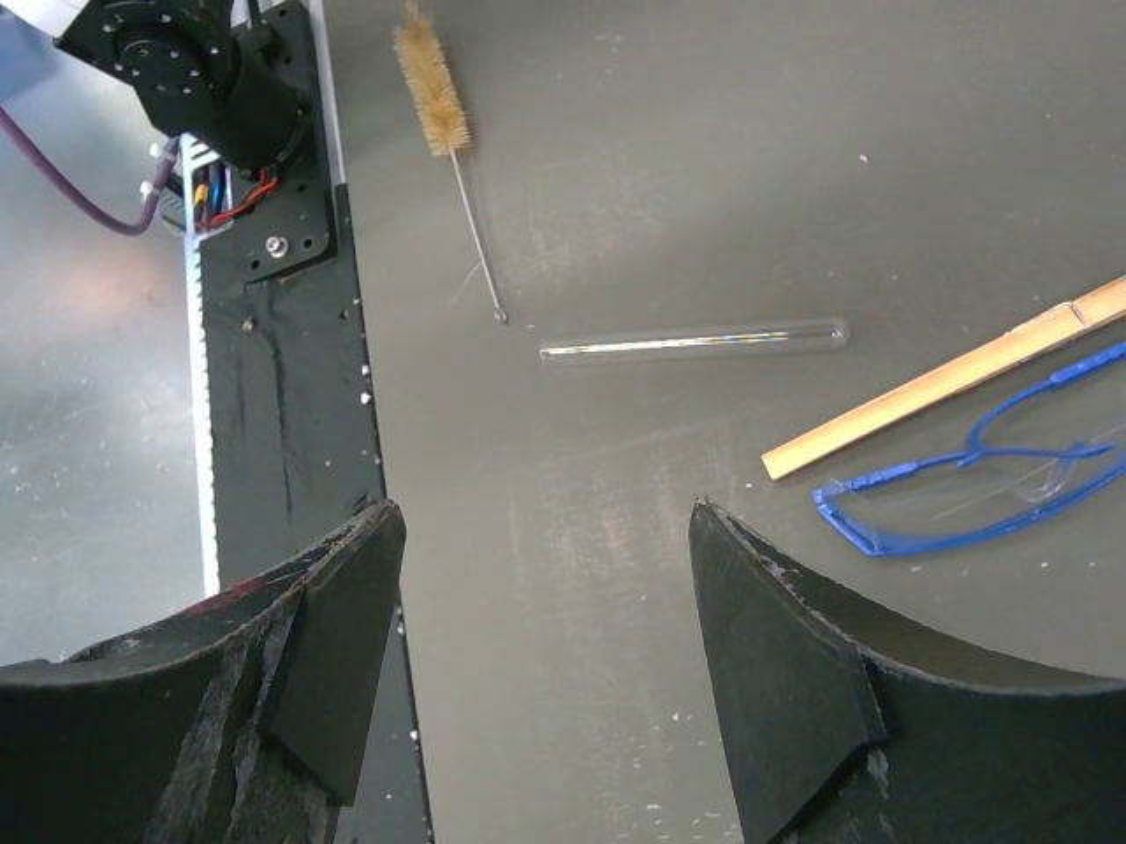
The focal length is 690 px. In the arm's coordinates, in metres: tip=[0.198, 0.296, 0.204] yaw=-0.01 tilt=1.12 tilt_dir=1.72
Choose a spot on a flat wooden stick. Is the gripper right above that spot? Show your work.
Flat wooden stick: pixel (942, 382)
Going straight down, the gripper lands at: (671, 554)
Error right in the picture: about 0.120 m
Error up in the picture: about 0.070 m
Picture right, in the arm's axes = (cos(yaw), sin(yaw)) = (cos(-0.01), sin(-0.01)) = (1.000, -0.010)
Picture up, in the arm's axes = (-sin(yaw), cos(yaw)) = (0.010, 1.000)
Move = error right * picture right + error up * picture up = 0.120 * (1.000, -0.010) + 0.070 * (0.010, 1.000) = (0.121, 0.069) m
Target = tip + move = (0.198, 0.296) + (0.121, 0.069) = (0.319, 0.365) m
Distance to move = sqrt(0.121^2 + 0.069^2) = 0.139 m
Lined up (within 0.02 m)? 0.139 >= 0.02, so no
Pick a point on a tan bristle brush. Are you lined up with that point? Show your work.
Tan bristle brush: pixel (433, 97)
Going straight down, the gripper lands at: (671, 554)
Error right in the picture: about -0.129 m
Error up in the picture: about 0.263 m
Picture right, in the arm's axes = (cos(yaw), sin(yaw)) = (cos(-0.01), sin(-0.01)) = (1.000, -0.010)
Picture up, in the arm's axes = (-sin(yaw), cos(yaw)) = (0.010, 1.000)
Move = error right * picture right + error up * picture up = -0.129 * (1.000, -0.010) + 0.263 * (0.010, 1.000) = (-0.126, 0.264) m
Target = tip + move = (0.198, 0.296) + (-0.126, 0.264) = (0.072, 0.560) m
Distance to move = sqrt((-0.126)^2 + 0.264^2) = 0.293 m
Lined up (within 0.02 m)? 0.293 >= 0.02, so no
